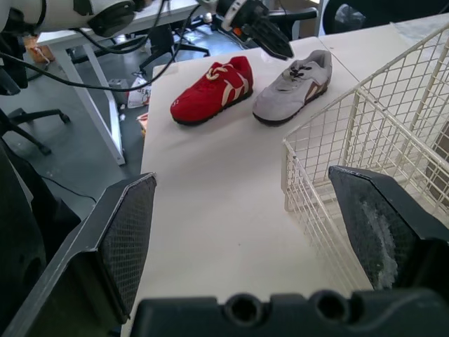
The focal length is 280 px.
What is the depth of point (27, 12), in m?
0.30
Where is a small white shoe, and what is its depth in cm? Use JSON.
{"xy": [303, 82], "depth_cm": 43.5}
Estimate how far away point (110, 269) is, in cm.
6.4
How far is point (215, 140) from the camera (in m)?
0.43
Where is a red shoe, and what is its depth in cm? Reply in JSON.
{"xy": [225, 86], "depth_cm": 45.5}
